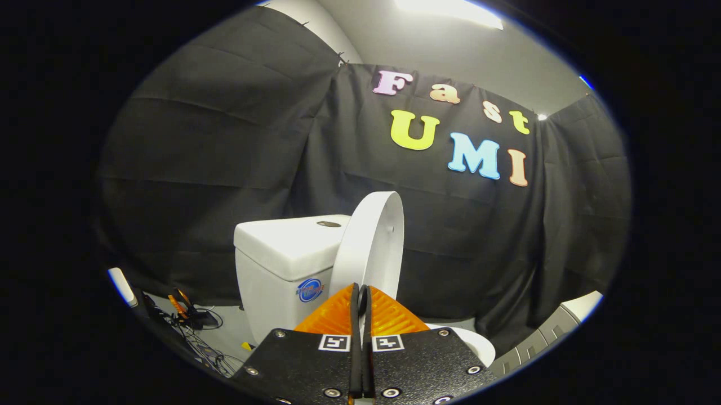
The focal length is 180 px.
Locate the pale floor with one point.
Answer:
(228, 332)

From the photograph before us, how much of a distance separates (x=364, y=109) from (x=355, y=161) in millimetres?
458

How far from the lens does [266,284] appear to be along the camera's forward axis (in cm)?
20.7

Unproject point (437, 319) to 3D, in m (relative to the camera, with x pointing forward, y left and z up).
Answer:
(1.005, -0.505, -0.878)

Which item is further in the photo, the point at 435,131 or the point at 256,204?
the point at 435,131

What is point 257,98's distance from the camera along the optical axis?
2.196ft

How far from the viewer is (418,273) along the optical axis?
1011 millimetres

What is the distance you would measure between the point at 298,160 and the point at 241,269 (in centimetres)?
97.0

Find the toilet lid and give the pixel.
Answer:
[372, 247]

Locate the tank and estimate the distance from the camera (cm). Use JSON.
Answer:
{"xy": [281, 253], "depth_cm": 19.3}

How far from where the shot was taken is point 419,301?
39.61 inches

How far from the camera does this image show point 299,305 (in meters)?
0.205

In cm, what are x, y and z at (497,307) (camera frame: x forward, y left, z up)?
(84.3, -90.5, -76.7)

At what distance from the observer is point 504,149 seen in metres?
0.984

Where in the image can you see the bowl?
(471,340)

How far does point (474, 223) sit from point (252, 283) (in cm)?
113.0

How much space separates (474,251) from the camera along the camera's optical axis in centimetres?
97.2

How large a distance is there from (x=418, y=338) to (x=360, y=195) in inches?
40.54

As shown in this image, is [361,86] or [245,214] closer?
[245,214]

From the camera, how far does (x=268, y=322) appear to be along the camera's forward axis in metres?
0.219
